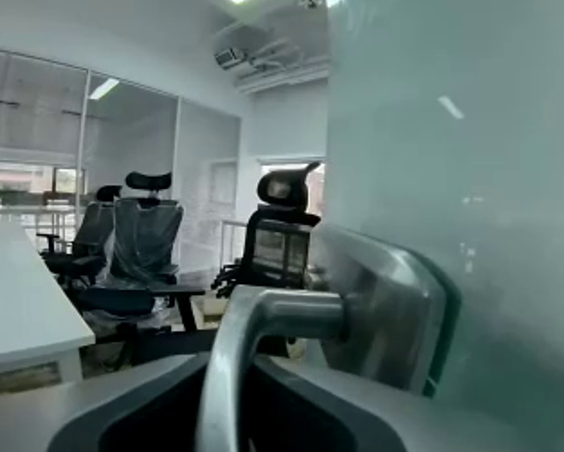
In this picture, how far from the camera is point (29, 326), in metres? It's about 0.453m away.
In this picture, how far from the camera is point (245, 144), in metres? It's about 4.424m away.
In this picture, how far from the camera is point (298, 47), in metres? It's about 3.482m away.
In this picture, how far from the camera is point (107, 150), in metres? It's about 2.659m away.
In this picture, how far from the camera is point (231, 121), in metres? It's about 4.156m away.
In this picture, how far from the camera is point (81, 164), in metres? It's about 2.452m away.
